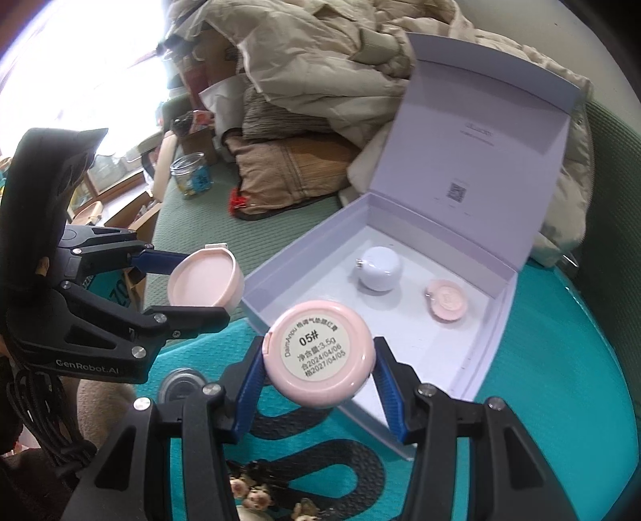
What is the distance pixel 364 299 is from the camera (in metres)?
0.266

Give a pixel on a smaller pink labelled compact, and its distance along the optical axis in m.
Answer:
(319, 361), 0.091 m

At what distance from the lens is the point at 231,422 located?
0.063 m

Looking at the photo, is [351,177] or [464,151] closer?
[464,151]

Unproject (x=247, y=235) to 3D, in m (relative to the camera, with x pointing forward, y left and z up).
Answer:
(0.358, 0.108, 0.061)

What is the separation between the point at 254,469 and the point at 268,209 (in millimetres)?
357

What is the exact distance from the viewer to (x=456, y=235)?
25.2 centimetres

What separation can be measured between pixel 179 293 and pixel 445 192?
0.284 metres

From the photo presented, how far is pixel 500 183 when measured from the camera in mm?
204

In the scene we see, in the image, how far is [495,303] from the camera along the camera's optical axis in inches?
9.36

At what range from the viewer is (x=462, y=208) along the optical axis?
0.785 ft

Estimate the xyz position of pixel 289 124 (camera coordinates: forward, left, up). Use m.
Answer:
(0.356, 0.048, 0.255)

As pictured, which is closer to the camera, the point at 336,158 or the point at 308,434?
the point at 308,434

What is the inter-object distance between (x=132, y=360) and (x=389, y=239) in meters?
0.315

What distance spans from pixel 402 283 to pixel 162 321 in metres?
0.245

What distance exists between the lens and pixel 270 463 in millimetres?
167

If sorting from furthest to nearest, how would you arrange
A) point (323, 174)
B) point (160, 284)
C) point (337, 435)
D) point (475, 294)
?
point (323, 174)
point (160, 284)
point (475, 294)
point (337, 435)

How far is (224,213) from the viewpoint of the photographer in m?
0.402
